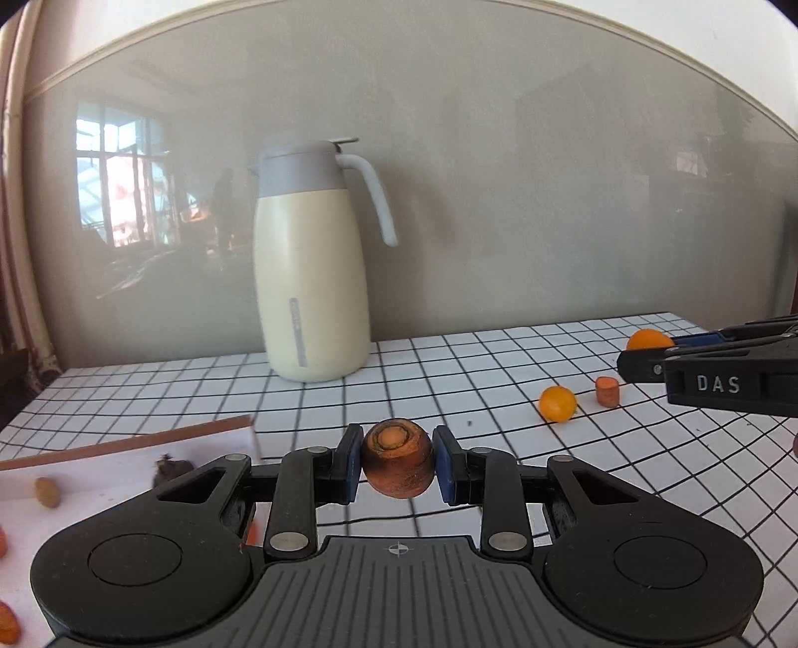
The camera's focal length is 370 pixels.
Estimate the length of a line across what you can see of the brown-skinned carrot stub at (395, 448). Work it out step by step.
True size ~ 3.1 cm
Opposite edges: (393, 418), (400, 499)
Size in pixels = sqrt((400 - 393)**2 + (499 - 418)**2) = 81 px
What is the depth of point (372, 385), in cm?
41.7
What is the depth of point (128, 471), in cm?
24.3
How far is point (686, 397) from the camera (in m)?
0.113
